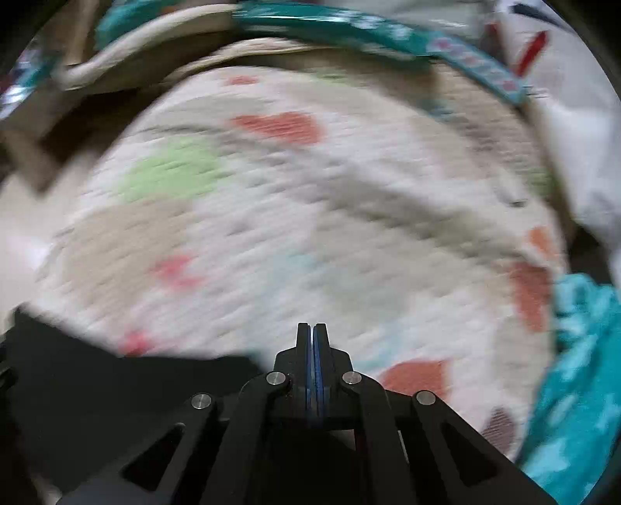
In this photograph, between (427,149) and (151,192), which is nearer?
(151,192)

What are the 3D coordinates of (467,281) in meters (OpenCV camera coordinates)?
(0.130, 0.012, 0.161)

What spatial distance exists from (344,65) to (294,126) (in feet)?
0.647

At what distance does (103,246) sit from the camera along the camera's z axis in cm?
12.6

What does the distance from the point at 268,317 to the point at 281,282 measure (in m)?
0.023

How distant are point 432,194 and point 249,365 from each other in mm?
175

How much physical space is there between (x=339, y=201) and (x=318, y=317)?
3.20 inches

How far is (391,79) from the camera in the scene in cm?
25.2

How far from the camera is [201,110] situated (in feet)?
0.609

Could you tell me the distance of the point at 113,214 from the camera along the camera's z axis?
0.447 ft

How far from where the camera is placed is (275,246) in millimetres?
151

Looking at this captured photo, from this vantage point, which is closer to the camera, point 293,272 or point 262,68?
point 293,272

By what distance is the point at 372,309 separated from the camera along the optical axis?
147 mm

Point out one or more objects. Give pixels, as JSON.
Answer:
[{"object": "pants", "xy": [116, 388]}, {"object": "turquoise blanket", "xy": [575, 368]}]

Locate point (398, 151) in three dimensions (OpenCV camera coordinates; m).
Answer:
(0.088, -0.111, 0.197)

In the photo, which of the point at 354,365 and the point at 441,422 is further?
the point at 354,365

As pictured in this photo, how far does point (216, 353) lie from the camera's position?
0.401 feet

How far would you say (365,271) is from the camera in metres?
0.155
